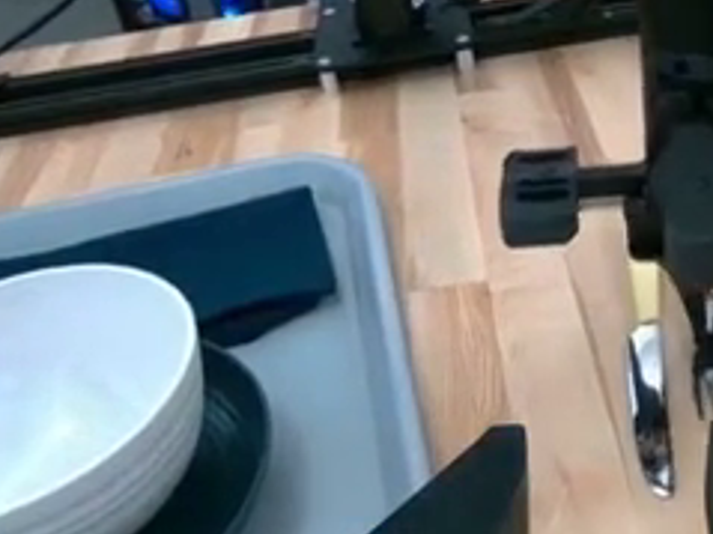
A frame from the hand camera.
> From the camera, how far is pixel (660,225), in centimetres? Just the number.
38.2
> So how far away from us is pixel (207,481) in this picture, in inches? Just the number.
16.6
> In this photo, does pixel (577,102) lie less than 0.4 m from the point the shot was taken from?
Nope.
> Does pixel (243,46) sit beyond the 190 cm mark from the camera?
Nope.
